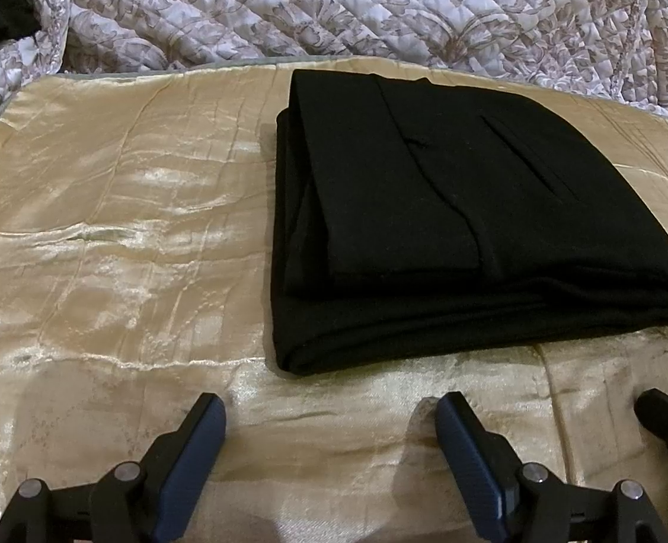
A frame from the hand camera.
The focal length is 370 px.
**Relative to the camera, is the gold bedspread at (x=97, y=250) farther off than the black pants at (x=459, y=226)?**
Yep.

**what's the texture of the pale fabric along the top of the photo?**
quilted, with a swirly leafy print

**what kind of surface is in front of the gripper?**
it's a wrinkled, shiny gold cloth spread out flat, like a bed cover.

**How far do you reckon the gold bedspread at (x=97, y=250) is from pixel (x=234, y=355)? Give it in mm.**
Approximately 100 mm.

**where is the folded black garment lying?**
on the shiny gold fabric

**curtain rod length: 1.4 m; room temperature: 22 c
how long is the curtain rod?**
the curtain rod is 1.4 m long.

